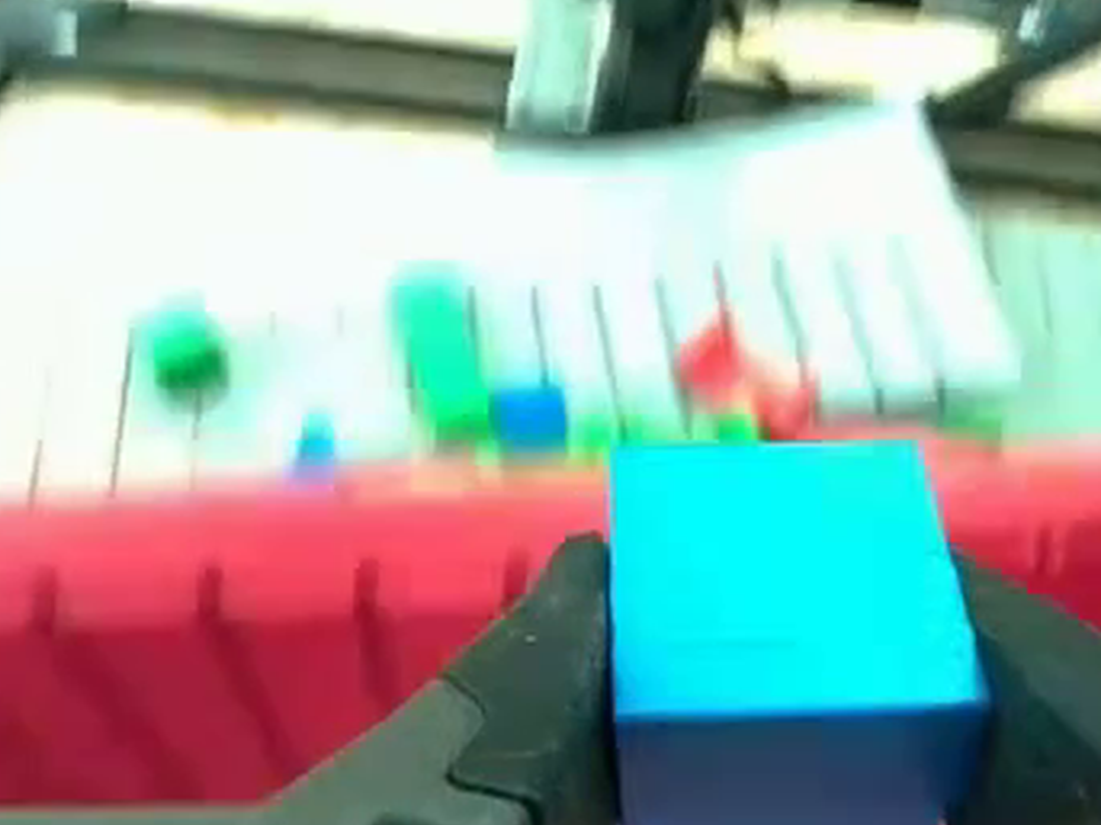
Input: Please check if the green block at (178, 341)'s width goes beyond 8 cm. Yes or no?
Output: No
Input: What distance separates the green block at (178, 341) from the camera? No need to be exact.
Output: 46 cm
